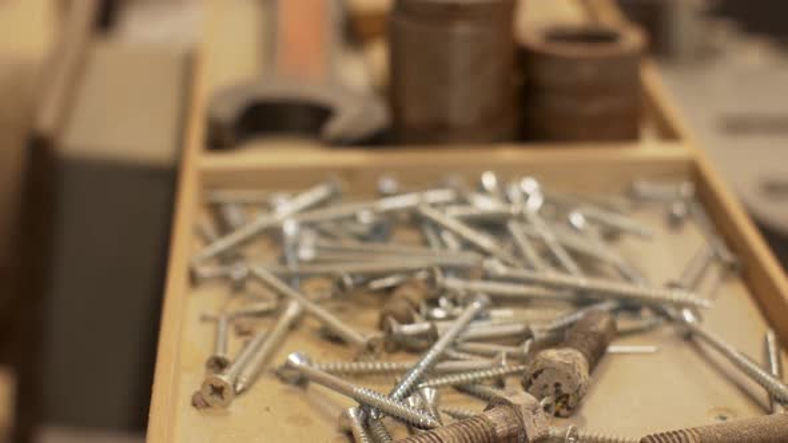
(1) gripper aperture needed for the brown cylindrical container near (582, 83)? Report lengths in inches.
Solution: 2.1
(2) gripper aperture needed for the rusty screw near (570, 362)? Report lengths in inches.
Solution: 0.6
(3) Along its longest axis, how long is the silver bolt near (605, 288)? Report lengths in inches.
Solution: 3.1
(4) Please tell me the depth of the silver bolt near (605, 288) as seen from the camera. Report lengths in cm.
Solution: 52.6
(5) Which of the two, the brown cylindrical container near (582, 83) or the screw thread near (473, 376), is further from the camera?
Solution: brown cylindrical container
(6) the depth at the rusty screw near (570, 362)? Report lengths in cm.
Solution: 46.6
